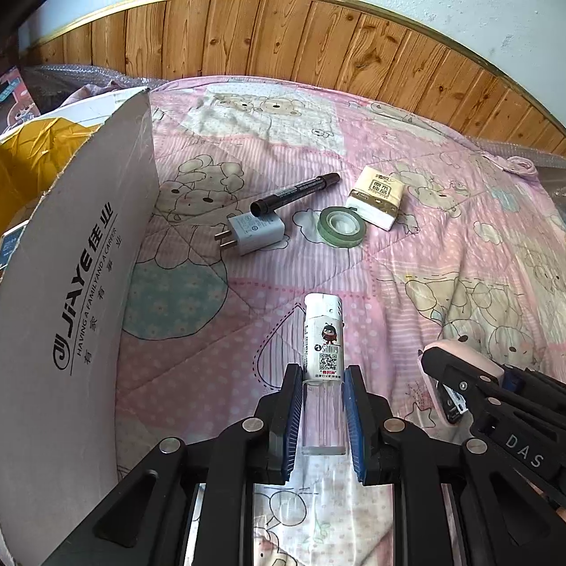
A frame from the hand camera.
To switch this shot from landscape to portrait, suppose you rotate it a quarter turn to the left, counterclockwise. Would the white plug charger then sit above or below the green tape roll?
below

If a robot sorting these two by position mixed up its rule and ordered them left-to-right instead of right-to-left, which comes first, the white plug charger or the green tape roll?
the white plug charger

